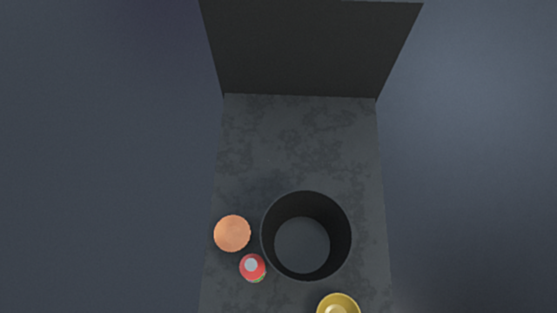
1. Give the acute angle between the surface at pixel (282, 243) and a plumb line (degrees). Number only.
90
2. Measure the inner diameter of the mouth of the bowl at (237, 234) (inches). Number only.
4.0
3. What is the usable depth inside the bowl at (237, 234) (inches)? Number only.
1.1
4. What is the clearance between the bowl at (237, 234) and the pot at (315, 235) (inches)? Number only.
2.2
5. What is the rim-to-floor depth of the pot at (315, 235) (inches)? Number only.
6.1
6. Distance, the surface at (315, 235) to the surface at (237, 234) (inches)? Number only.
9.1
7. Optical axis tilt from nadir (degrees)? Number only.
24
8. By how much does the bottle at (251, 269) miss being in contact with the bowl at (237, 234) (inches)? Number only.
1.4
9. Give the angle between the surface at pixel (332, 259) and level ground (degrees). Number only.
75
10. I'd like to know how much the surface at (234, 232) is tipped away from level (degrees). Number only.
0
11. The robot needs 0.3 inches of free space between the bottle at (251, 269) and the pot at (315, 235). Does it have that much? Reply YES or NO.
YES.
